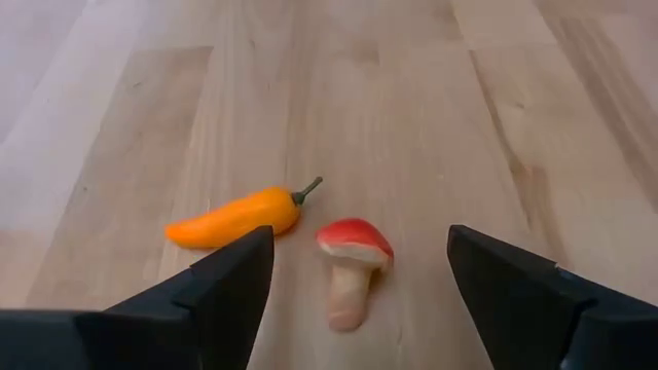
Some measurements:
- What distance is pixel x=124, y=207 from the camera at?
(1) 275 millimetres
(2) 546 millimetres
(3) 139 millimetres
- 3
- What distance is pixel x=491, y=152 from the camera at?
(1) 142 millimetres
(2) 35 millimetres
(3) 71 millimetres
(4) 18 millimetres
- 1
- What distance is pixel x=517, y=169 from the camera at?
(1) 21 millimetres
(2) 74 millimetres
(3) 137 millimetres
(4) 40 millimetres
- 3
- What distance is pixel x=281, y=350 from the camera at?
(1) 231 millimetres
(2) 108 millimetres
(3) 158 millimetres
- 2
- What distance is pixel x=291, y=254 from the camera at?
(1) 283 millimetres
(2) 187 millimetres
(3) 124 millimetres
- 3
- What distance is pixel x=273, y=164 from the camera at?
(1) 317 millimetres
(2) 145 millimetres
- 2
